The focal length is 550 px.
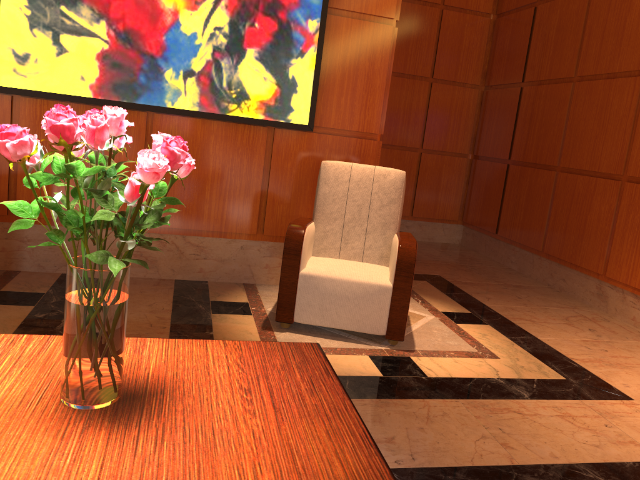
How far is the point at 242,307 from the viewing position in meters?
3.46

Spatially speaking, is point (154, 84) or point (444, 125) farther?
point (444, 125)

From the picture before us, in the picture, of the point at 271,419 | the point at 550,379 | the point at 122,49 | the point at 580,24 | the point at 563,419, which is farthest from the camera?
the point at 580,24

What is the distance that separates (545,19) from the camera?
5.40m

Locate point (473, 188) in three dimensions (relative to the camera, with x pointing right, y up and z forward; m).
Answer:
(1.80, 0.34, 6.48)

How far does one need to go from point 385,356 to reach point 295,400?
5.89ft

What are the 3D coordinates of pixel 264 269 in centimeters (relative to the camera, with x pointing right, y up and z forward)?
(-40, -37, 400)

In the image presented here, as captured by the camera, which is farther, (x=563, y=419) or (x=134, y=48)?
(x=134, y=48)

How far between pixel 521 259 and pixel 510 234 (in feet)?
0.93

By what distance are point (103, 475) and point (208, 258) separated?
9.91ft

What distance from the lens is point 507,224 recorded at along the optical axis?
574 centimetres

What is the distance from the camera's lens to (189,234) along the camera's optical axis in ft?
12.5

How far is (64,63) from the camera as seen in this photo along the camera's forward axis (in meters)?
3.38

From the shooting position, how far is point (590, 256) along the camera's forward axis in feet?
14.9

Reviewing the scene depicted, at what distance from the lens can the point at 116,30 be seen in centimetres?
342

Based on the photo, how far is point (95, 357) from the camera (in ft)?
3.53

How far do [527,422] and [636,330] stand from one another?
2120mm

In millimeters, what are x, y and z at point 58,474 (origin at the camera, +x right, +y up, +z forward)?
(-423, -415, 896)

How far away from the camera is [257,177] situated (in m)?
3.83

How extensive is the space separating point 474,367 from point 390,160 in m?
3.68

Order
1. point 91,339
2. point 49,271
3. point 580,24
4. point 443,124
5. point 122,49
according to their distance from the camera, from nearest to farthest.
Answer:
point 91,339, point 122,49, point 49,271, point 580,24, point 443,124

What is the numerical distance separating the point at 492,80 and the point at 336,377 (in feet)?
18.4

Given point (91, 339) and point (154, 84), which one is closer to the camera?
point (91, 339)
